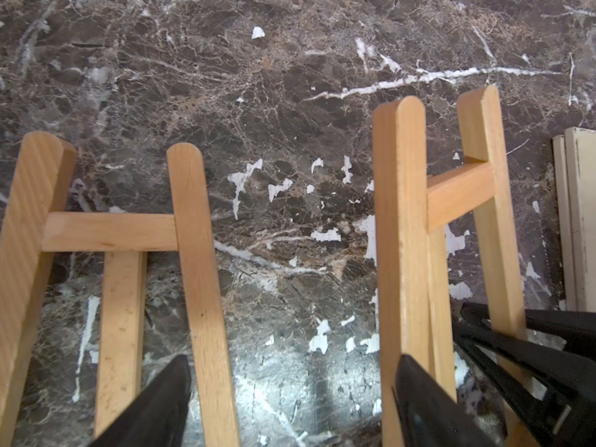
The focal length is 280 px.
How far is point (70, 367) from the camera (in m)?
0.161
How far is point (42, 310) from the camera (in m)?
0.160
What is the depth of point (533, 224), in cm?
25.7
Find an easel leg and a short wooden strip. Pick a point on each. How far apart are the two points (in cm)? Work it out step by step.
Easel leg: at (45, 162), depth ≈ 13.7 cm
Short wooden strip: at (75, 232), depth ≈ 14.0 cm
Difference in the image plane ≈ 3.5 cm
Depth difference = 14.0 − 13.7 = 0.3 cm
Distance = √(difference in the image plane² + depth difference²) = √(3.5² + 0.3²) = 3.5 cm
